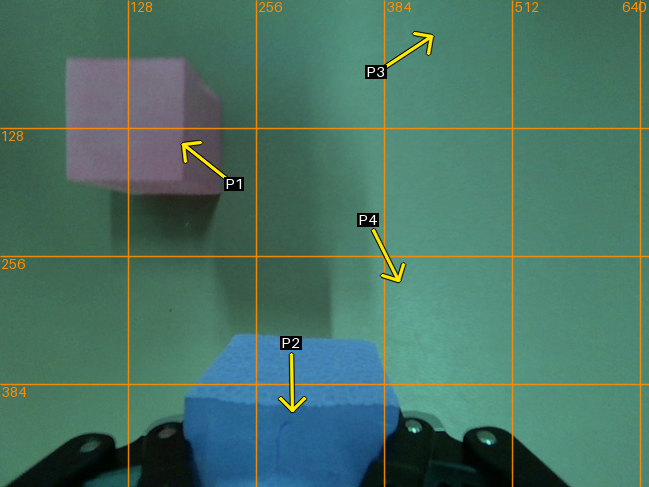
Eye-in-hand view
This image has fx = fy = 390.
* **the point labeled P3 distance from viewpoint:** 9.4 inches
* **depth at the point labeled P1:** 7.4 inches
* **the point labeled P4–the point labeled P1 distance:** 5.7 inches
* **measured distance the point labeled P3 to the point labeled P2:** 9.0 inches
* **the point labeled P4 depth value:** 9.6 inches
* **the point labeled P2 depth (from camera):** 4.1 inches
